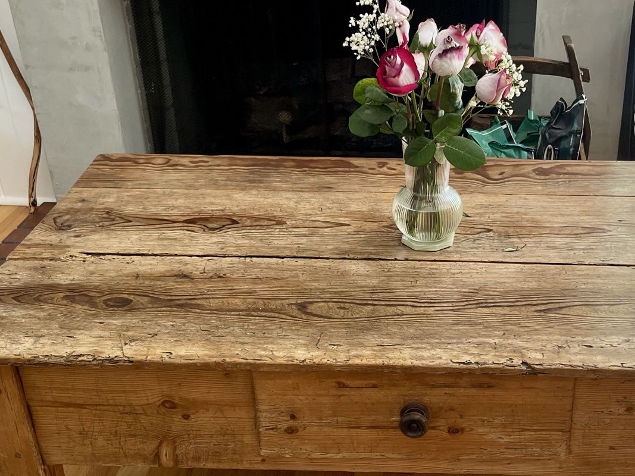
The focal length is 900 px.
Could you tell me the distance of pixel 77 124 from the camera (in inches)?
117

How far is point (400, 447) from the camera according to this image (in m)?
1.37

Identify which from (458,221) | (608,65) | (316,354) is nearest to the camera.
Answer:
(316,354)

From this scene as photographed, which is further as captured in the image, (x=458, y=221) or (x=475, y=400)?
(x=458, y=221)

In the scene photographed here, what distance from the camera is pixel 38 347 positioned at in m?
1.34

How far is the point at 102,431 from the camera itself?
1.44 meters

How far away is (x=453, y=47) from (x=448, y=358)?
467 millimetres

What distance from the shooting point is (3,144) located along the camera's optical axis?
10.4 ft

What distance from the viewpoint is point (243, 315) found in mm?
1382

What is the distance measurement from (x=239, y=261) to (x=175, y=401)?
11.2 inches

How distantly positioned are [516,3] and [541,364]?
1.83 metres

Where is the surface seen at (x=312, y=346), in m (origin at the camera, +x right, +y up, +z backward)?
(-0.01, -0.15, -1.28)

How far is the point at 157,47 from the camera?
3.06 meters

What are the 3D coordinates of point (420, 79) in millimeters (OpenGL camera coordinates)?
(161, 245, -1414)

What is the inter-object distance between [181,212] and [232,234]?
0.16m

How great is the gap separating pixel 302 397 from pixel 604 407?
0.45 metres

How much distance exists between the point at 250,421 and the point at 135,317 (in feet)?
0.77

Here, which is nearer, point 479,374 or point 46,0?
point 479,374

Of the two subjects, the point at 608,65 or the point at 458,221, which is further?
the point at 608,65

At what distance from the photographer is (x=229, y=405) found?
1376 mm

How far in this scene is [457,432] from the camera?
1.34 metres

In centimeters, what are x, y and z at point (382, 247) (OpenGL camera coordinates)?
(11, -2, -159)

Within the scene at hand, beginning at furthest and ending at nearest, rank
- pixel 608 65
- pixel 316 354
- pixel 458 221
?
pixel 608 65, pixel 458 221, pixel 316 354
